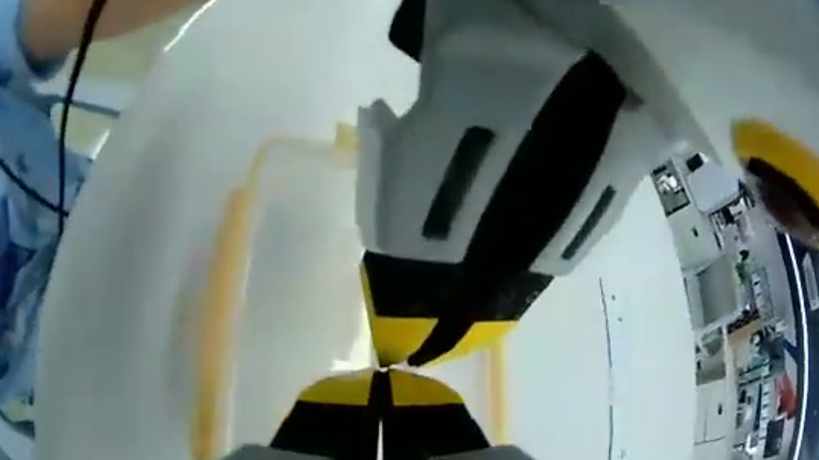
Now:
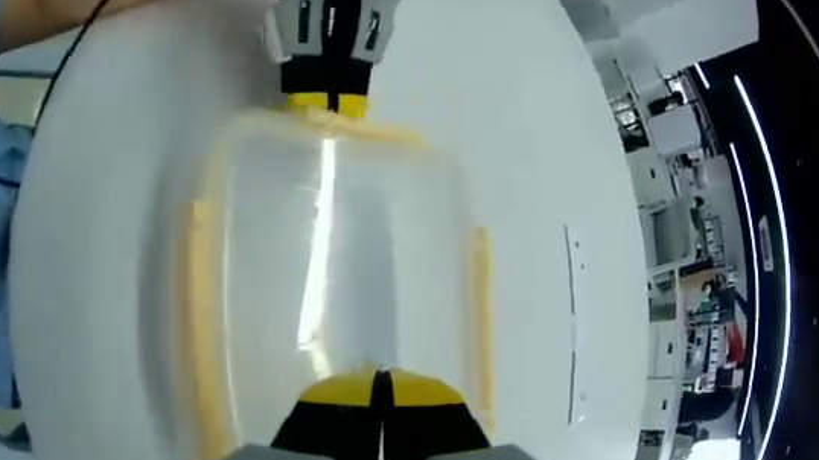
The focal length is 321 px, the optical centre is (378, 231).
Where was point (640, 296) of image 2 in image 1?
[684, 354]
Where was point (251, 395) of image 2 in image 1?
[252, 399]
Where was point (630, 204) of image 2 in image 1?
[673, 265]
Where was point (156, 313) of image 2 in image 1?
[175, 303]
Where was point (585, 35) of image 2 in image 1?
hidden
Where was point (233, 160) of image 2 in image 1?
[268, 185]
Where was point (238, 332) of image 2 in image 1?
[250, 335]
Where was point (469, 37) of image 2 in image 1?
hidden
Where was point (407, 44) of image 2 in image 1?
hidden
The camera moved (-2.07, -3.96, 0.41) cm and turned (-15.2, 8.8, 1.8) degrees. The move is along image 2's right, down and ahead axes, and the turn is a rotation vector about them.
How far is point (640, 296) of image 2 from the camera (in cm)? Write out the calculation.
Same point in image 1: (684, 354)
Lens distortion: too large to triangulate
Estimated depth ≈ 61.6 cm
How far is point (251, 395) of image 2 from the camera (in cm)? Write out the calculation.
Same point in image 1: (252, 399)
Lens distortion: too large to triangulate
Estimated depth ≈ 16.1 cm
